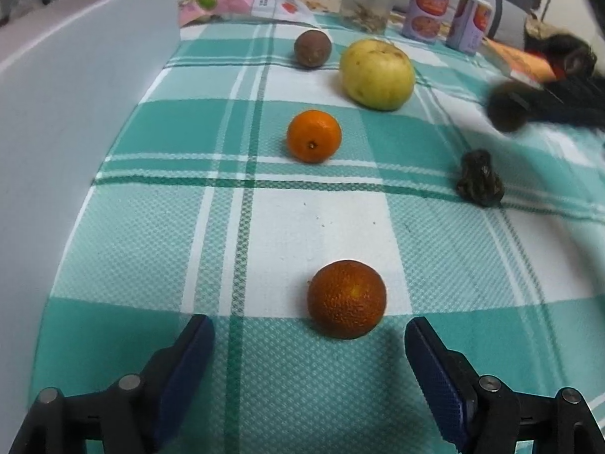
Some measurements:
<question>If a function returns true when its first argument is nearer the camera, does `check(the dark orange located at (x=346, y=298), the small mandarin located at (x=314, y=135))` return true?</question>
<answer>Yes.</answer>
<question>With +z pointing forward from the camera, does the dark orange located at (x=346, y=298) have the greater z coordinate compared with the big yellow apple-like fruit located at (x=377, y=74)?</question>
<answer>No.</answer>
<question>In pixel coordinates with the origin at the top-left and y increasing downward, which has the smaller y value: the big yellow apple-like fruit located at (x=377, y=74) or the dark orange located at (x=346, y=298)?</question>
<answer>The big yellow apple-like fruit.</answer>
